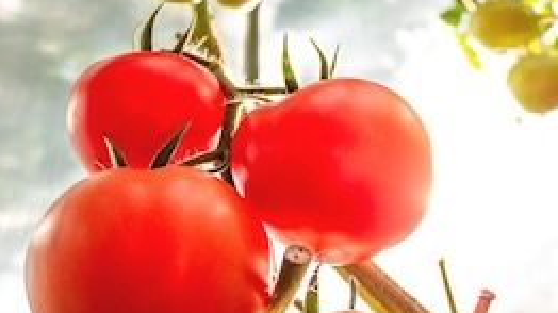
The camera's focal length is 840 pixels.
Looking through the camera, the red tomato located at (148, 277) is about 22.3 cm away.
